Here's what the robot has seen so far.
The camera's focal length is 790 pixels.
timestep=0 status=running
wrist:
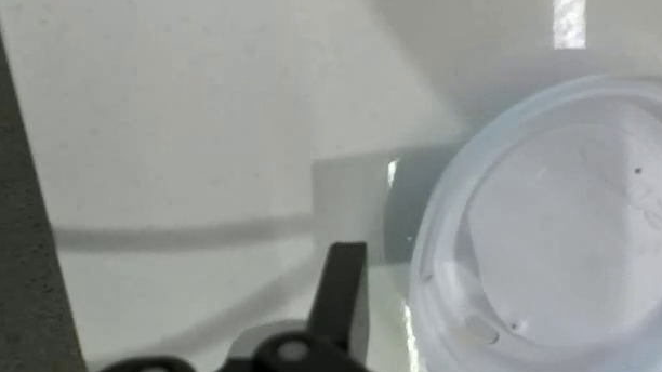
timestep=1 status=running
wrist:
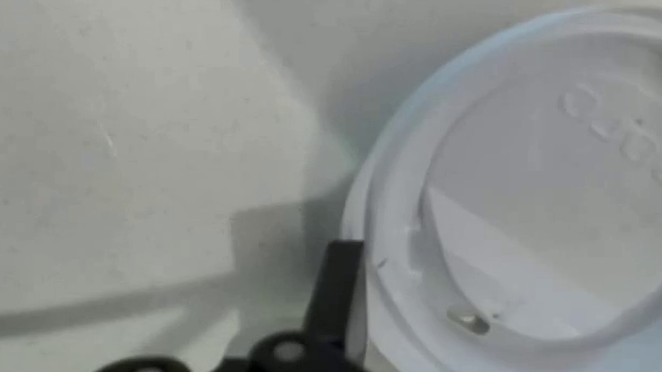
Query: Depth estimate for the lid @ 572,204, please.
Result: 17.5 centimetres.
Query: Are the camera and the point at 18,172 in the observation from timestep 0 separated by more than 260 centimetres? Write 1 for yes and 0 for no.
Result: 0
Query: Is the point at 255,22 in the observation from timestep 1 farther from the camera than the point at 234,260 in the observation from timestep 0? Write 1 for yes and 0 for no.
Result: 0
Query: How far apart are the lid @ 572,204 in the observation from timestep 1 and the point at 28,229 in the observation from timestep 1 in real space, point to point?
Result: 11.2 centimetres.
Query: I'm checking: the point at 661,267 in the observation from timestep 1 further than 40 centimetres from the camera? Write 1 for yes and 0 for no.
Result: 0
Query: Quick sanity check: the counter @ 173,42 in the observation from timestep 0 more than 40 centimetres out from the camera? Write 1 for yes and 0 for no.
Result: 0
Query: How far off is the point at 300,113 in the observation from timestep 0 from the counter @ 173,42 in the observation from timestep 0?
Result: 3.1 centimetres.
